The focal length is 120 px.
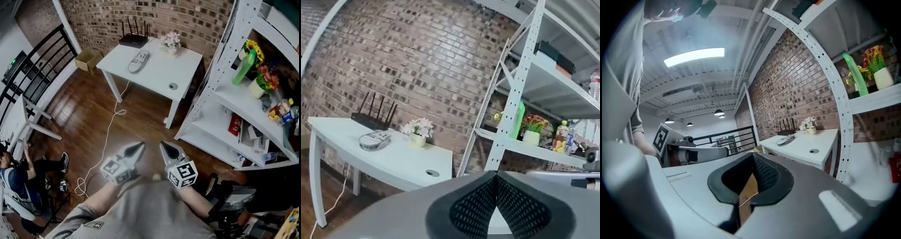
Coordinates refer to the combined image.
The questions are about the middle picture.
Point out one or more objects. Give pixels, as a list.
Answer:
- bag [374,140]

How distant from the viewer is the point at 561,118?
1.003 metres

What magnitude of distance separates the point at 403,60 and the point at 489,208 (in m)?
1.292

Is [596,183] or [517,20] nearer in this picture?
[596,183]

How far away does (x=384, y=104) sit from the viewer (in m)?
1.122

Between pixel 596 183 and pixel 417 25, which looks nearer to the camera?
pixel 596 183

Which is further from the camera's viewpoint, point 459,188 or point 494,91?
point 494,91

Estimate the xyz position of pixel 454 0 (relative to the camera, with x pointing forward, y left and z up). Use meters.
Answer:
(1.103, 0.073, 1.375)

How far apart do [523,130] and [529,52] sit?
1.586 feet

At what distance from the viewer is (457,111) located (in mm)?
1099

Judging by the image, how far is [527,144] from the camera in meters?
0.450

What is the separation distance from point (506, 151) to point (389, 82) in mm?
1261

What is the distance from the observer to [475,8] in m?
1.095

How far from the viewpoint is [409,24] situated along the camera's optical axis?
1118mm

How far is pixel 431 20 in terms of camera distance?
111.2 centimetres

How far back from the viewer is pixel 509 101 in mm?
455

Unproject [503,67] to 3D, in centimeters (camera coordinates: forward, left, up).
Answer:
(82.0, -38.9, 40.5)

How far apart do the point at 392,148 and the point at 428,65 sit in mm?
763
